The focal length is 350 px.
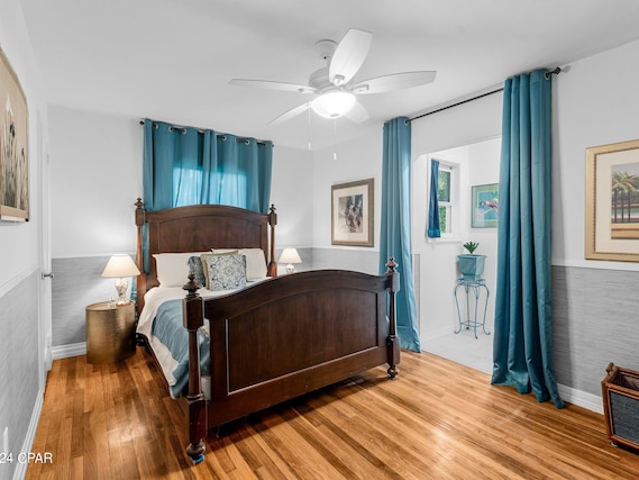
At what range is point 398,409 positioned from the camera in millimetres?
2521

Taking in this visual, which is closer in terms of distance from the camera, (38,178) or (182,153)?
(38,178)

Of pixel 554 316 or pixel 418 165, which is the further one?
pixel 418 165

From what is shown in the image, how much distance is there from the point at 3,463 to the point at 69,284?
2.48 m

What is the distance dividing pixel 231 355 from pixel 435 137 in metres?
2.77

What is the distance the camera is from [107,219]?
383 cm

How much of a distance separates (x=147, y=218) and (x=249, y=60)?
7.08 ft

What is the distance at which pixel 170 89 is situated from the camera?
311 centimetres

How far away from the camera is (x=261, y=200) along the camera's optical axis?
4787mm

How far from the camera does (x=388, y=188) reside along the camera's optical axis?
389cm

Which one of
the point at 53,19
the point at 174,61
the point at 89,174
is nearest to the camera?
the point at 53,19

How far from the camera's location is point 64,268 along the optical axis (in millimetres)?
3598

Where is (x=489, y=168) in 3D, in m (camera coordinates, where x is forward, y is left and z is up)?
(4.29, -2.09, 0.88)

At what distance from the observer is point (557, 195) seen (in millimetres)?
2627

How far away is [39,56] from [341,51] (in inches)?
88.5

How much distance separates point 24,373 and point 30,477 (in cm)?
52

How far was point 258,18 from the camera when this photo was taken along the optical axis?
2.07 metres

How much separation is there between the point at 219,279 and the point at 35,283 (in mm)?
1442

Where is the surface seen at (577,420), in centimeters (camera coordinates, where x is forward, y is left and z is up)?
(233, -174, -122)

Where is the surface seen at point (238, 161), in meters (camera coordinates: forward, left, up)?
(4.58, 1.03, 1.01)

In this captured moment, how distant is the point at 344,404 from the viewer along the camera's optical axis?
2.63 metres

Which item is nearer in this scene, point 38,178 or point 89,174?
point 38,178

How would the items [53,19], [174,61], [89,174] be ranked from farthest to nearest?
1. [89,174]
2. [174,61]
3. [53,19]
